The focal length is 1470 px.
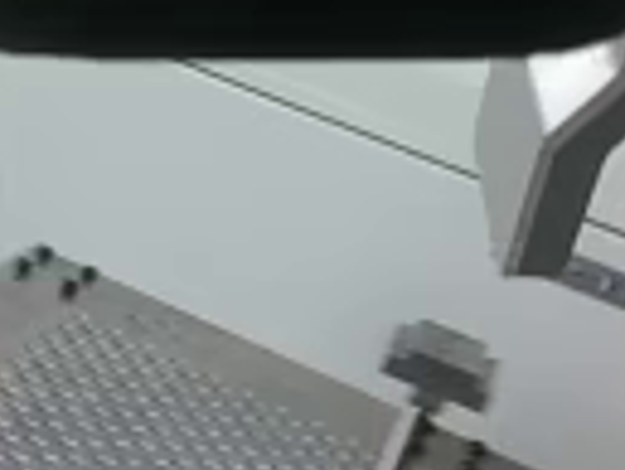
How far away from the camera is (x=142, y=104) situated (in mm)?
1288

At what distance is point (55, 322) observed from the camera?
0.780 metres

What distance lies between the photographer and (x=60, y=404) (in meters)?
0.700

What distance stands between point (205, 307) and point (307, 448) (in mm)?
575

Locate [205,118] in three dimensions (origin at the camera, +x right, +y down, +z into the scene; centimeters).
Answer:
(-9.2, -10.1, 127.7)

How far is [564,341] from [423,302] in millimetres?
117

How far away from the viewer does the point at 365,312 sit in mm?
1289

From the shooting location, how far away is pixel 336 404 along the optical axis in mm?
810

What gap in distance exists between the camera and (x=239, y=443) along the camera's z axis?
727 millimetres

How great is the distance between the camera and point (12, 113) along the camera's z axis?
4.349 ft

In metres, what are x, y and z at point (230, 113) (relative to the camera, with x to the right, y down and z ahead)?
(-0.071, -0.105, 1.270)

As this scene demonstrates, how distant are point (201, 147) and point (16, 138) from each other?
7.10 inches

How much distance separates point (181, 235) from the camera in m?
1.310

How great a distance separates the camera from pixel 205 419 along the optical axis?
740 millimetres

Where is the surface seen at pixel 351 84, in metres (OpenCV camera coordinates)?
(0.034, -0.134, 1.321)
